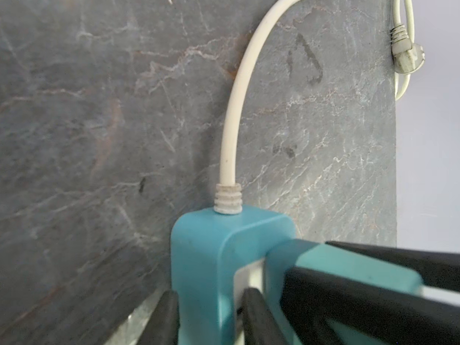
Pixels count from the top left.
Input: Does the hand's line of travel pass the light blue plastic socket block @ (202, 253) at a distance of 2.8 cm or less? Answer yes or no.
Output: Yes.
